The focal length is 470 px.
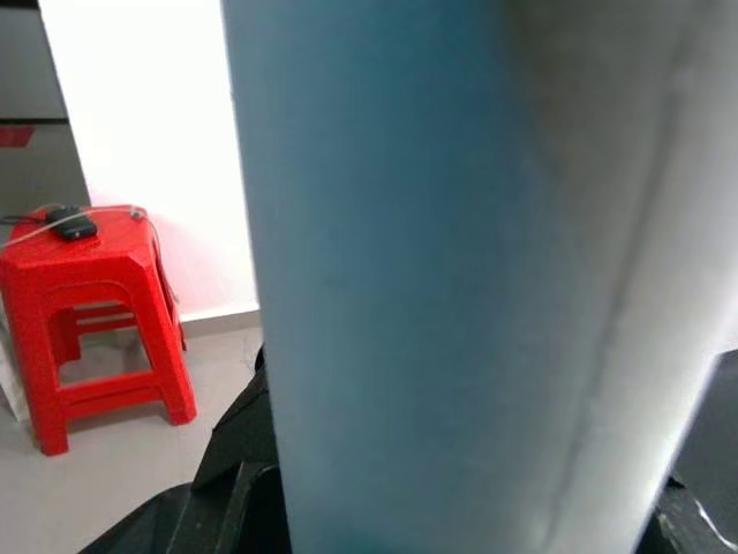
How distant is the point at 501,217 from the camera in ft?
0.139

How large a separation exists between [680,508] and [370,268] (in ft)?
0.185

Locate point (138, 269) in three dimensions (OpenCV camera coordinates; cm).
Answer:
(-44.9, -0.7, 90.5)

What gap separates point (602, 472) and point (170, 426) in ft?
3.840

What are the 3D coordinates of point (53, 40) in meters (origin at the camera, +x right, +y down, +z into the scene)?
(-0.591, -0.436, 0.867)

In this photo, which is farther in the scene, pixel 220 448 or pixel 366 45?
pixel 220 448

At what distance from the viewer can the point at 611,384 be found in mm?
50

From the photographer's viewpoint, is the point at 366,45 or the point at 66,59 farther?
the point at 66,59

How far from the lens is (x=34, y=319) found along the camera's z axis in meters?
0.872

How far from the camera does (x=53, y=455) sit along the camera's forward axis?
0.983 metres

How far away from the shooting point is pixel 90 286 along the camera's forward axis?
0.890 meters

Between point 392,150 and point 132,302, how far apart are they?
101.4 centimetres

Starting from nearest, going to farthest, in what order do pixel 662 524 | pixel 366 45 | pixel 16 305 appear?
pixel 366 45
pixel 662 524
pixel 16 305

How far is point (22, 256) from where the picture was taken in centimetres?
83.7

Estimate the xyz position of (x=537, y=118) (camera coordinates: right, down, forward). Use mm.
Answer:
(14, -13, 39)

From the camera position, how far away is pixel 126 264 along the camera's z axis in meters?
0.889

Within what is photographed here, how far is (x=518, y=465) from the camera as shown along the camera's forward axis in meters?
0.054

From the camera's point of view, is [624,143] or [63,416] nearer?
[624,143]

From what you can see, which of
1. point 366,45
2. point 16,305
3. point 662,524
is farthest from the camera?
point 16,305

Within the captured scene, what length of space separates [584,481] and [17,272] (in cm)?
100.3

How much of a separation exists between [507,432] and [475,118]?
0.111 ft

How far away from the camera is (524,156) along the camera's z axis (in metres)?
0.040

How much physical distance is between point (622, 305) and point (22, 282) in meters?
1.016
